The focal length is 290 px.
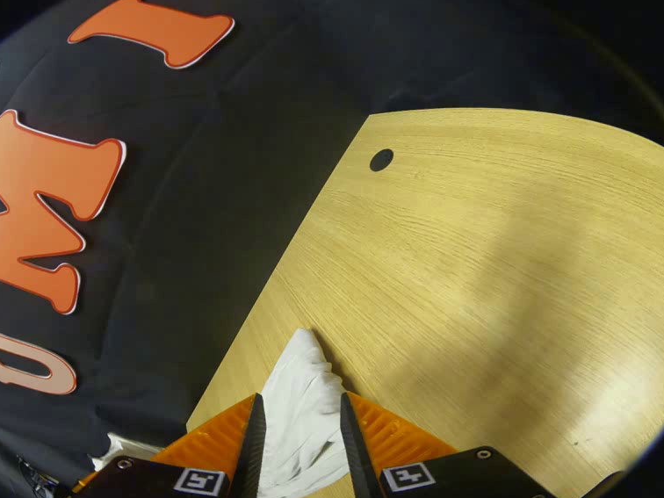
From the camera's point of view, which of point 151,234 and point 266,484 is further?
point 151,234

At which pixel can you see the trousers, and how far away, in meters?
[305, 412], 0.275 meters

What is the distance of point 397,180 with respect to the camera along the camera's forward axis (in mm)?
425

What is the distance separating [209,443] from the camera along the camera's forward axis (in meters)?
0.07

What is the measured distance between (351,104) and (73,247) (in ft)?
1.98

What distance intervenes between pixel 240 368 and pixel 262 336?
10.6 cm

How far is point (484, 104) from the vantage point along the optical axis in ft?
1.43

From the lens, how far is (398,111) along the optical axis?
0.56 meters

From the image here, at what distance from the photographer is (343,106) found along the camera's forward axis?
50.7cm

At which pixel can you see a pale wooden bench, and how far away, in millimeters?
(484, 245), 271 millimeters

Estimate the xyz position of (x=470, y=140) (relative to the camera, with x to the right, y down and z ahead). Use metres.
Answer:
(0.200, -0.177, 0.339)

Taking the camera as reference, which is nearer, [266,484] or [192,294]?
[266,484]

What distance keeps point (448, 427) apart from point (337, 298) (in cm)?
25.8

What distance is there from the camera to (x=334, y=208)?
20.57 inches

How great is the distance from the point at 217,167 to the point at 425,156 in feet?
1.10

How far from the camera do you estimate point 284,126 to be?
1.513ft

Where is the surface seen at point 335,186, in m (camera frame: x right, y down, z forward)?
(0.009, -0.143, 0.556)

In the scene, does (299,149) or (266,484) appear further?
(299,149)

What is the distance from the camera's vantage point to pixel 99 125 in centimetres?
27.7
